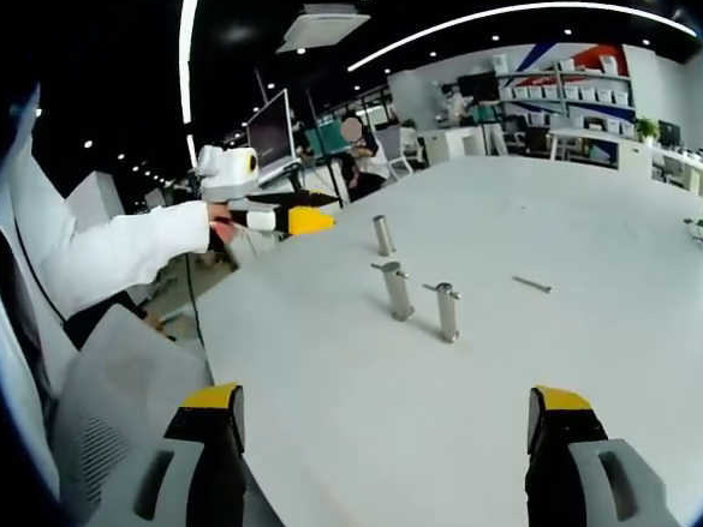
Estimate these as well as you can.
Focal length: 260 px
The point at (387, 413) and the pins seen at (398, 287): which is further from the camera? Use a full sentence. Of the point at (387, 413) and the pins seen at (398, 287), the one sitting further away is the pins seen at (398, 287).
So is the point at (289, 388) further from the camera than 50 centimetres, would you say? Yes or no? no
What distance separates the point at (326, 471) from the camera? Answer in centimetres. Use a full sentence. The point at (326, 471) appears at a camera distance of 14.7 centimetres.
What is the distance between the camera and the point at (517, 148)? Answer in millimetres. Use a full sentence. The camera sees the point at (517, 148) at a depth of 3435 millimetres.
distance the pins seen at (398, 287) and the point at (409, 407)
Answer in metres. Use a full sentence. Between the pins seen at (398, 287) and the point at (409, 407), the distance is 0.118 metres.
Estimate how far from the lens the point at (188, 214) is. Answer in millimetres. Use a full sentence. In camera coordinates, the point at (188, 214) has a depth of 272 millimetres.
